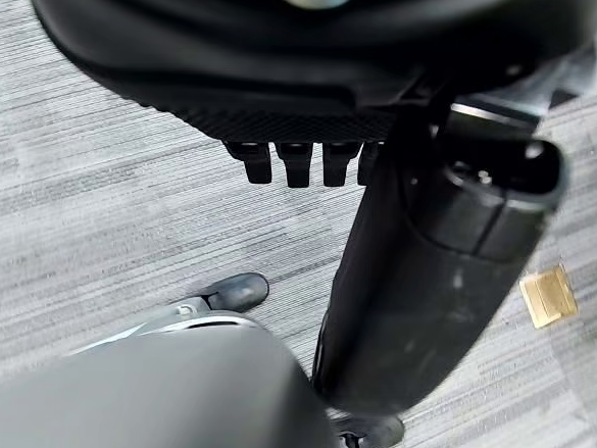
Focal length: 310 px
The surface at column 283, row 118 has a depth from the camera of 8 cm.
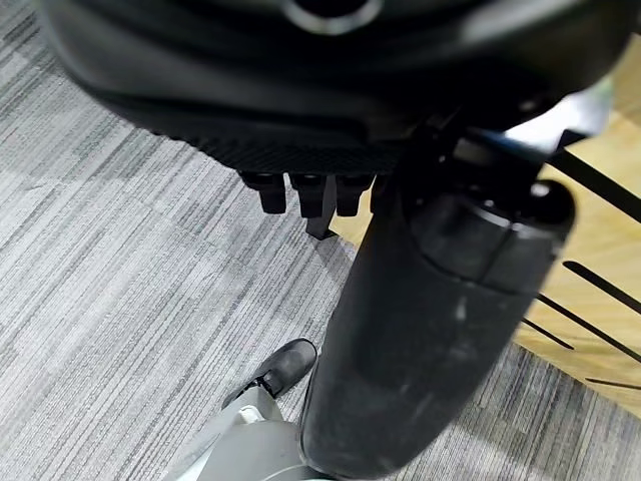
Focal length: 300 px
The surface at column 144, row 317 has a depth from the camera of 58 cm.
